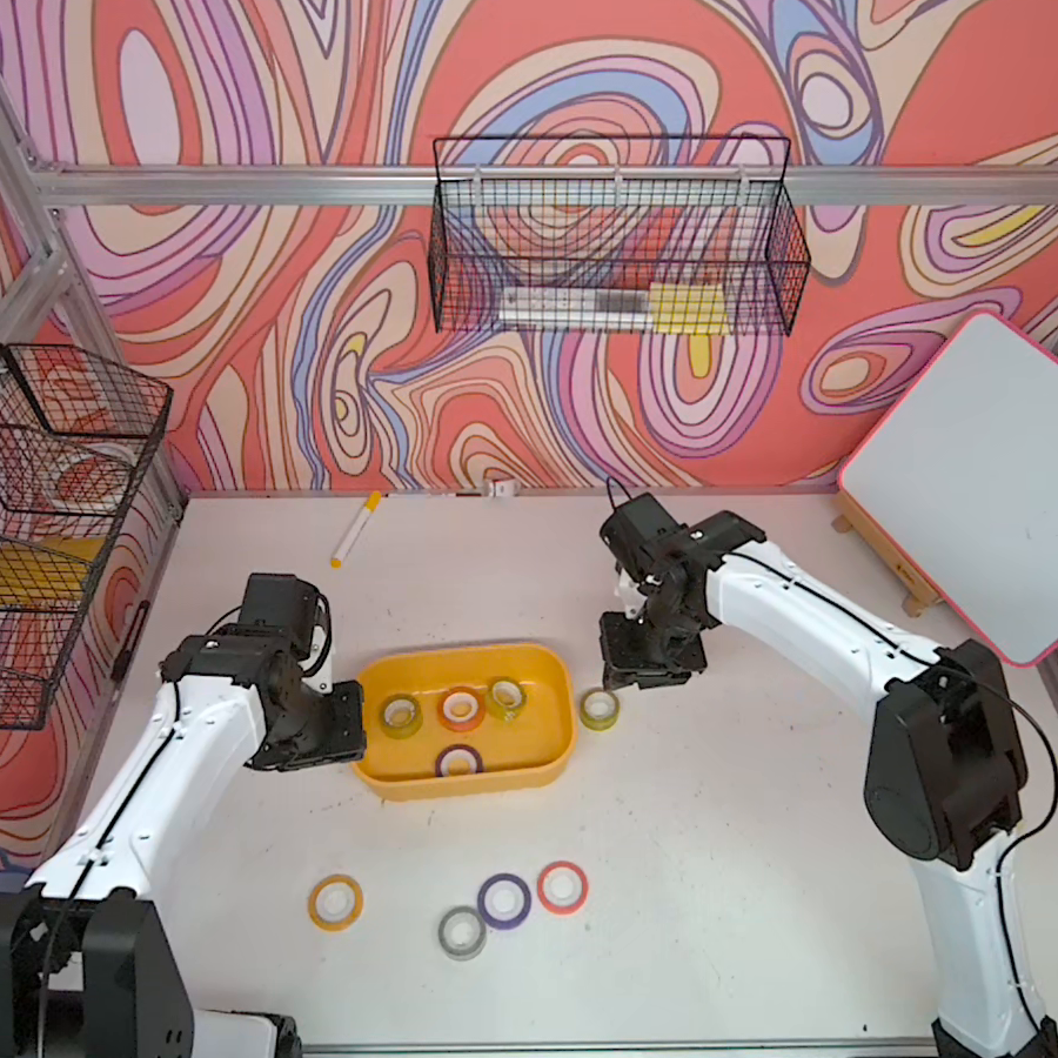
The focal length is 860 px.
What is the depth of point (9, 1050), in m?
0.417
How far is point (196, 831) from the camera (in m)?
0.516
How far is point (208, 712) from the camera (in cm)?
55.4
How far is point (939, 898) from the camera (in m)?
0.603
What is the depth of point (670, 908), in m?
0.866
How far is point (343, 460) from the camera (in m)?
1.223
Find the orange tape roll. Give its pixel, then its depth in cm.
(336, 902), 86.8 cm
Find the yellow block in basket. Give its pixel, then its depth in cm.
(24, 575), 73.0 cm
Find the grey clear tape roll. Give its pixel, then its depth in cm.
(461, 931), 84.5 cm
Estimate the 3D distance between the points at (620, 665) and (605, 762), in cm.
18.1
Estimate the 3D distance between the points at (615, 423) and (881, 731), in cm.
71.8
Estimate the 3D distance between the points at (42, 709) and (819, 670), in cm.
59.2
